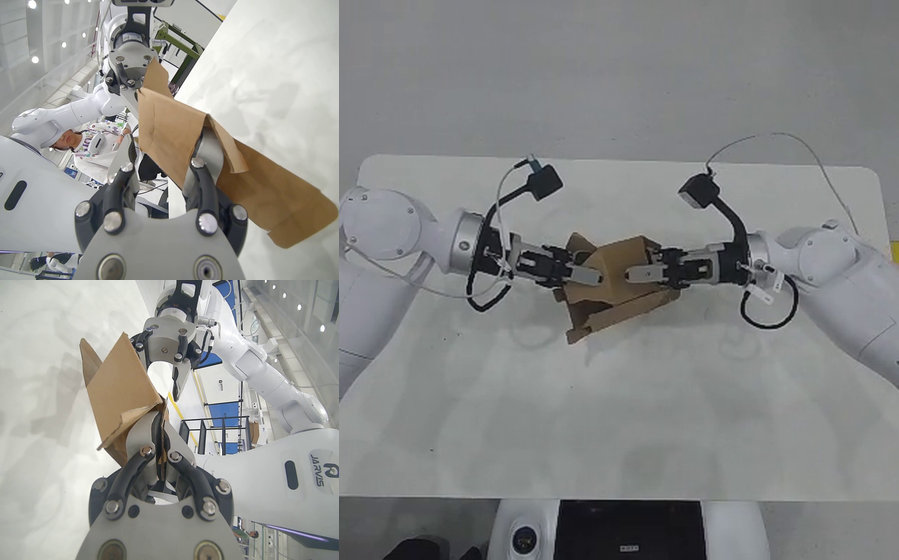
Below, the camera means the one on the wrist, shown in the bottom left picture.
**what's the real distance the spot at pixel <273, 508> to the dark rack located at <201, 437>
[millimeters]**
around 1756 millimeters

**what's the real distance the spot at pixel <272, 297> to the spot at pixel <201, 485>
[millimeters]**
around 7072 millimeters

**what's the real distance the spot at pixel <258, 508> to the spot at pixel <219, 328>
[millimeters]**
around 444 millimeters

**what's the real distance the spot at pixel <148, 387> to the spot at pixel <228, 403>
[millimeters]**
around 3993 millimeters

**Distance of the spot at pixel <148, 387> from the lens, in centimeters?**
around 11.3 centimeters

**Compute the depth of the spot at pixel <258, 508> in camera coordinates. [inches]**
around 12.6 inches

